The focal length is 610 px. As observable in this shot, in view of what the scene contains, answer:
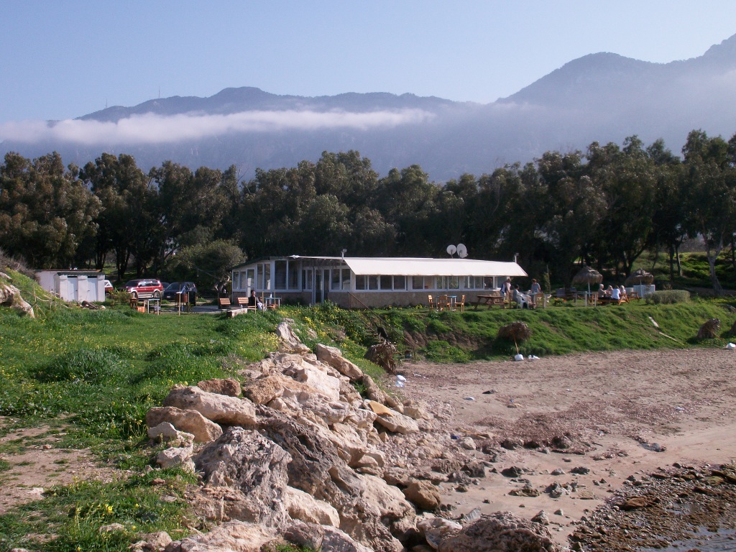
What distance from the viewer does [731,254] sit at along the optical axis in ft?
177

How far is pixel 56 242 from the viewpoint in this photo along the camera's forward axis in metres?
44.7

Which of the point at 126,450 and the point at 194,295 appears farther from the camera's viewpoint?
the point at 194,295

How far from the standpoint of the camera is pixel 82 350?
1173 cm

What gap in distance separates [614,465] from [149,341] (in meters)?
11.4

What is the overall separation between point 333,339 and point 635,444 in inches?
487

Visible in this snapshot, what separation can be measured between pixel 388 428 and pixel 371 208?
41.9 metres

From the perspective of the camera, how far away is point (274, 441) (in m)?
8.20

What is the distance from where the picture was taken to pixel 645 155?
52.8m

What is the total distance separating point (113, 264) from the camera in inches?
3044

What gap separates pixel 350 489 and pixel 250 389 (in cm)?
298

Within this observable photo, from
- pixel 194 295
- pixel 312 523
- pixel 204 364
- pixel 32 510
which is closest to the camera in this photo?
pixel 32 510

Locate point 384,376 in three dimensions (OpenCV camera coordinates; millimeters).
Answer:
(552, 3298, 19906)

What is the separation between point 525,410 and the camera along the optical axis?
16672 mm

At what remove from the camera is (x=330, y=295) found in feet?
104

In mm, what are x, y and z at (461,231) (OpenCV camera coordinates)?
(7589, -3604, 49688)

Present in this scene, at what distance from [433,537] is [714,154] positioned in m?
52.0

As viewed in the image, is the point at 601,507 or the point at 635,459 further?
the point at 635,459

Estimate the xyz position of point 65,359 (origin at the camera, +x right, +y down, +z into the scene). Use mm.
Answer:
(-5482, 1506, 11055)

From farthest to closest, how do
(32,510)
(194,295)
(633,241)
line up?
(633,241), (194,295), (32,510)

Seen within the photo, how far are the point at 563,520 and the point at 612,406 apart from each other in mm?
8858

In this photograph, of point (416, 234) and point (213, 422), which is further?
point (416, 234)

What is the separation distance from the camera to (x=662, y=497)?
10.6m
